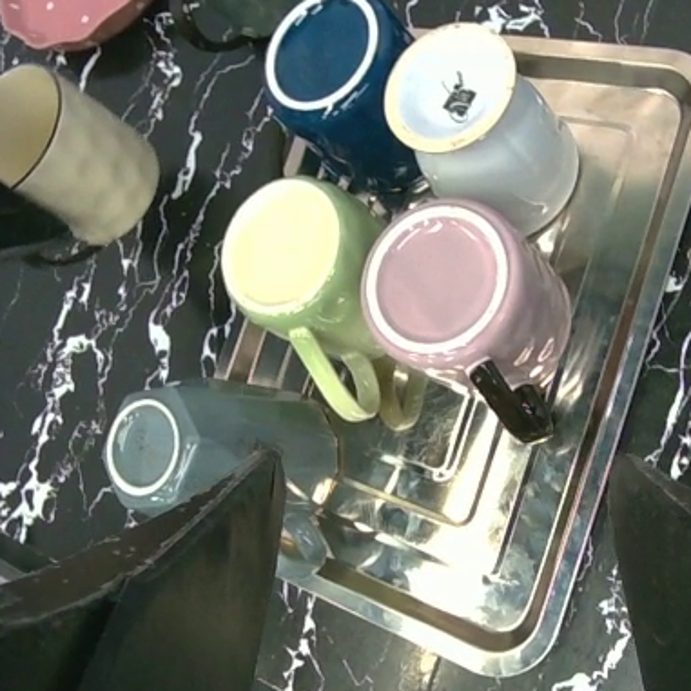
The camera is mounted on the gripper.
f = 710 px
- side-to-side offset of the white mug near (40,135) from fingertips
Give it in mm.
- Left by 240mm.
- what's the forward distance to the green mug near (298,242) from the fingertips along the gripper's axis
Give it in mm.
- 200mm.
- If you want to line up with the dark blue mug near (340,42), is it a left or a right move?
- Left.
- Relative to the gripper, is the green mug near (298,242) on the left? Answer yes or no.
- Yes.
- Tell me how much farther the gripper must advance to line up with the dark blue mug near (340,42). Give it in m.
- 0.294m.
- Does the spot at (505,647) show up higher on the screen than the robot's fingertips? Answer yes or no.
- No.
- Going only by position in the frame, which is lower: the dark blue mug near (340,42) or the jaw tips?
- The jaw tips.
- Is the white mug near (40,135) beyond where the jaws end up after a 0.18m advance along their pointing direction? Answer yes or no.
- Yes.
